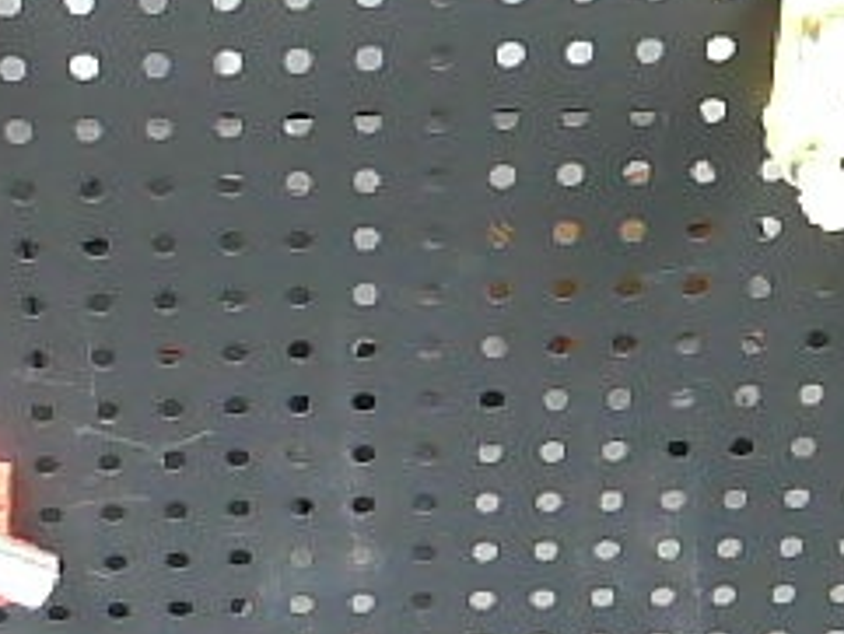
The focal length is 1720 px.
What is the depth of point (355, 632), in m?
0.458
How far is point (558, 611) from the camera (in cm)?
45.6
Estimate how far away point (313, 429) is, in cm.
42.9
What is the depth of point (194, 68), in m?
0.383
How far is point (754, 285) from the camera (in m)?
0.414
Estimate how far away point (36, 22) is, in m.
0.375
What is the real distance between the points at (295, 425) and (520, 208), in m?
0.081
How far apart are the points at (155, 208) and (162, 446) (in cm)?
6.8
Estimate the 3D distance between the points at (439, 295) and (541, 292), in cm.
2.4
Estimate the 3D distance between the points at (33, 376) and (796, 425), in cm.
19.0
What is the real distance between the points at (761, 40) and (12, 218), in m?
0.175
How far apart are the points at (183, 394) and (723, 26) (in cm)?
15.6
